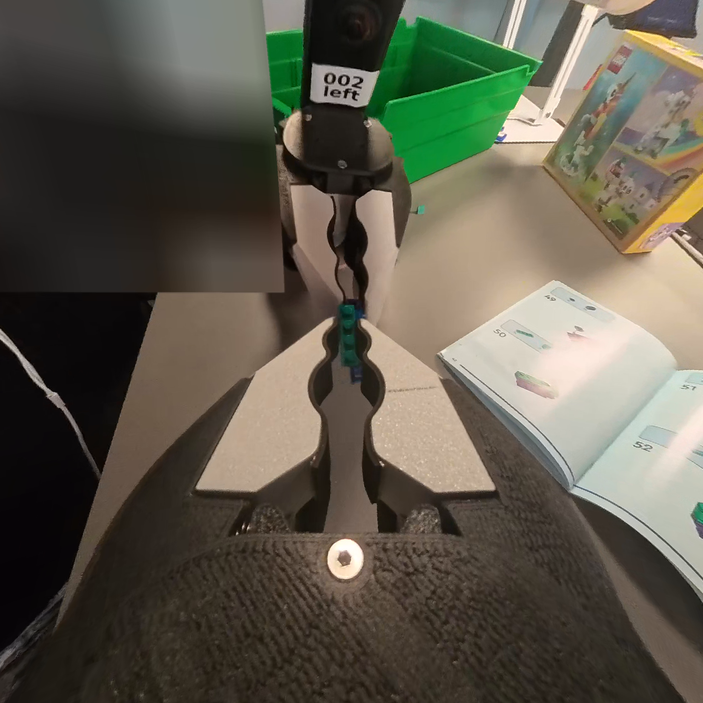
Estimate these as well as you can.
Which has more distance from the camera: point (378, 387) or point (213, 665)?
=> Point (378, 387).
Range to point (697, 23), in cm?
=> 217 cm.
I'm trying to tell which is farther from the camera, point (536, 661) or point (374, 17).
=> Point (374, 17).
Between point (139, 440) and point (374, 17), how far is it, in cm?
=> 27 cm.
